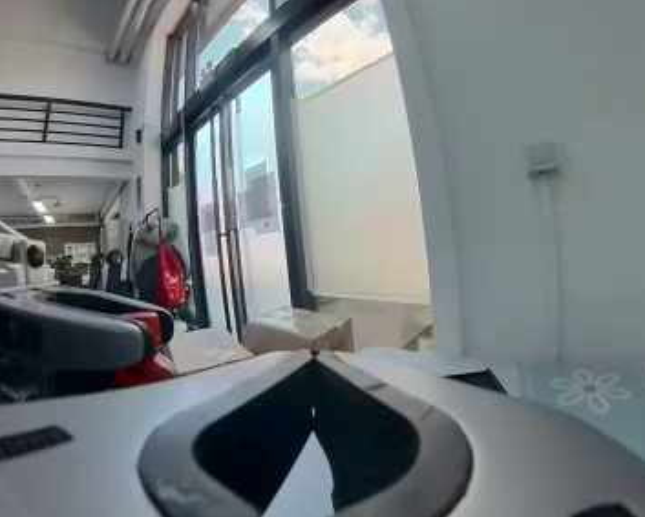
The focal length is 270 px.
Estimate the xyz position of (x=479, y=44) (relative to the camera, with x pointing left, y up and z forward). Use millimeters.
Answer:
(-486, 637, 625)

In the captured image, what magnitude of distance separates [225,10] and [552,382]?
4.036m

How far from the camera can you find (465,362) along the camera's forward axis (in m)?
0.675

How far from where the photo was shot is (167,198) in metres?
3.351

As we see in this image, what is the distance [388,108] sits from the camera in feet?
4.041

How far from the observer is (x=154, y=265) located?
244.0cm

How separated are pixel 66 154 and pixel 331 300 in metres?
4.582

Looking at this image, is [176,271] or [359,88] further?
[176,271]

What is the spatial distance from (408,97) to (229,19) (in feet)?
9.586

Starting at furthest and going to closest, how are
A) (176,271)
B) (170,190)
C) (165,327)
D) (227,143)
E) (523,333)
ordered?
(170,190) → (176,271) → (227,143) → (523,333) → (165,327)

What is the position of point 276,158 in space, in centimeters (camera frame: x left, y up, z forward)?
(30.8, 67.1, 175.1)

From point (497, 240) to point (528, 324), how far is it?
25.7 centimetres

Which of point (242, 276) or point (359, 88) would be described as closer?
point (359, 88)

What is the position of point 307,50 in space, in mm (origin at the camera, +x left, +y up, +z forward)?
(98, 1400, 1551)

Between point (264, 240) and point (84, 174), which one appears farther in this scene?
point (84, 174)

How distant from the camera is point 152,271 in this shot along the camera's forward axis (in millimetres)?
2440

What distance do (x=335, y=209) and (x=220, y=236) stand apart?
1220 millimetres

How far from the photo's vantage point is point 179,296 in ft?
8.266

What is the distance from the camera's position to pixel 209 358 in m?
0.960

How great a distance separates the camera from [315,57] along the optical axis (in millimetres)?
1518

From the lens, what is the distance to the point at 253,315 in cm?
220.2

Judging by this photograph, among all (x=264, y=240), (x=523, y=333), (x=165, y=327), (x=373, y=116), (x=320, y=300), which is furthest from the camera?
(x=264, y=240)

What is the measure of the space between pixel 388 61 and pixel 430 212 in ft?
3.069
